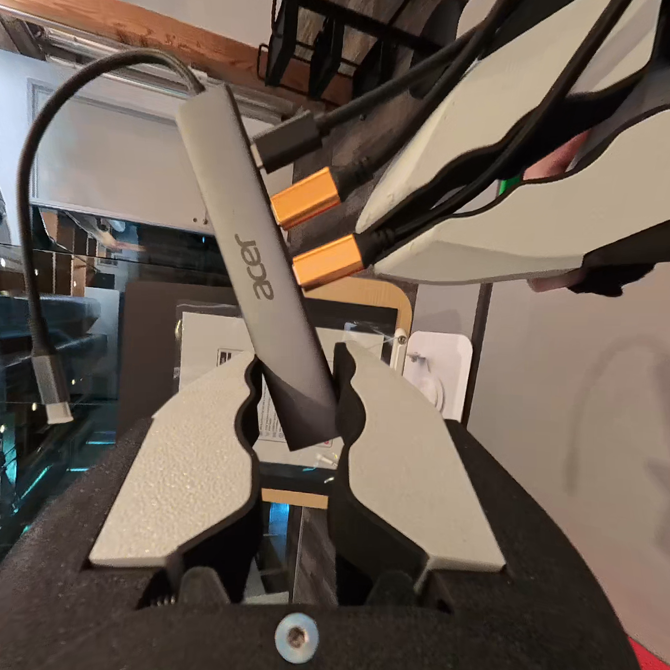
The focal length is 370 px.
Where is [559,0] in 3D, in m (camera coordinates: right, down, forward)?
(0.057, -0.086, 0.115)

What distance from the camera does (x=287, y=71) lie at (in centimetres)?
265.9

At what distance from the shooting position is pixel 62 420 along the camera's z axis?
13.6 centimetres

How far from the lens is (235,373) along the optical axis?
0.351 feet

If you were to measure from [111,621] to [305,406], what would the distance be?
77mm

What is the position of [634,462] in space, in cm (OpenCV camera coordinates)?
(29.1, 13.1, 38.4)

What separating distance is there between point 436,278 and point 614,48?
0.07m

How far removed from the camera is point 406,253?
0.382 ft

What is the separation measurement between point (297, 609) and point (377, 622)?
0.01 metres

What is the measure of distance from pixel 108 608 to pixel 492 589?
0.06 meters

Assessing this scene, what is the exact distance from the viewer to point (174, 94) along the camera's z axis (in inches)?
147.33

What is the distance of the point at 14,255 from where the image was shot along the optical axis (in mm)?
2862

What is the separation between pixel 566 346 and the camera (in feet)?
1.53

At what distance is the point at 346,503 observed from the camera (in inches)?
2.72

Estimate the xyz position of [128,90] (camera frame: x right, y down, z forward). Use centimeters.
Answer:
(-192.5, -219.2, 354.2)

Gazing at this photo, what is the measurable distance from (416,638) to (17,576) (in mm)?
61

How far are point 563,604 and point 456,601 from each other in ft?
0.05

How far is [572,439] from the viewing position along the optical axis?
0.44 meters
